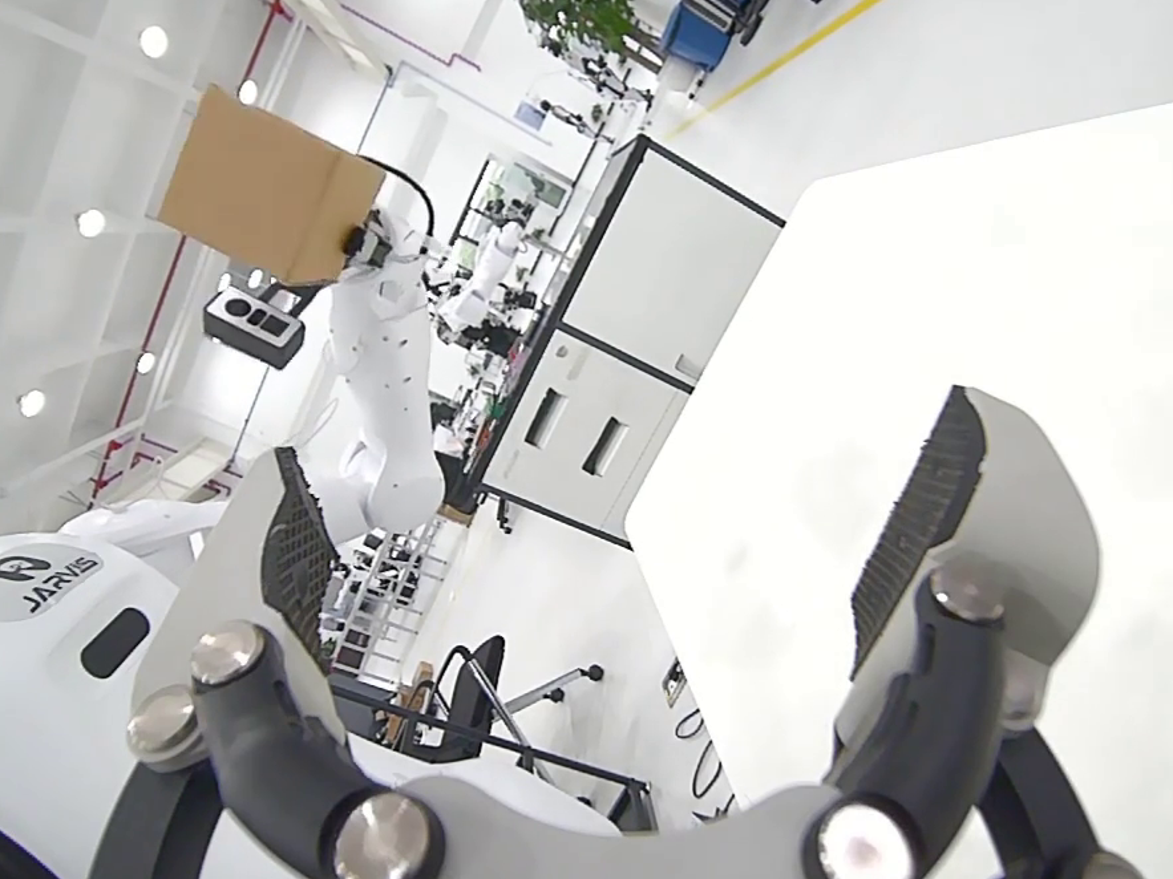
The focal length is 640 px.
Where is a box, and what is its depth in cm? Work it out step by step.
Position in the image: (266, 191)
Opposite edges: (235, 258), (299, 128)
Apparent size = sqrt((299 - 235)^2 + (258 - 128)^2) = 145 px
Physical size: about 7.9 cm
Distance from the camera = focal length * physical size / apparent size = 640 * 7.9 / 145 = 34.9 cm
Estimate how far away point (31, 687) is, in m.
0.34
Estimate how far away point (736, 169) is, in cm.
393.7
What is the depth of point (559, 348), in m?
1.22
